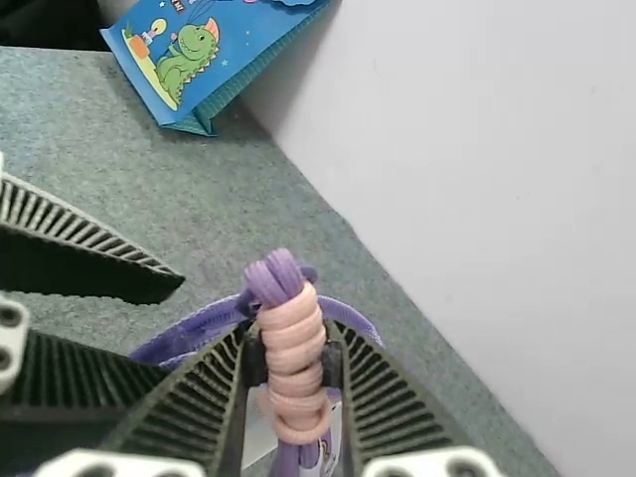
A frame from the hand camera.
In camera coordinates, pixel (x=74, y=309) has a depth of 364mm.
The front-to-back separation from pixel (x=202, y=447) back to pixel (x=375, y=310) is 440mm.
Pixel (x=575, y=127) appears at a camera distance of 409mm.
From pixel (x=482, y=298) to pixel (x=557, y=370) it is 101mm.
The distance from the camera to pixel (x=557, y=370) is 464mm.
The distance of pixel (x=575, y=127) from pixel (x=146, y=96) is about 477mm.
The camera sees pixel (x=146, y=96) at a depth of 554mm.
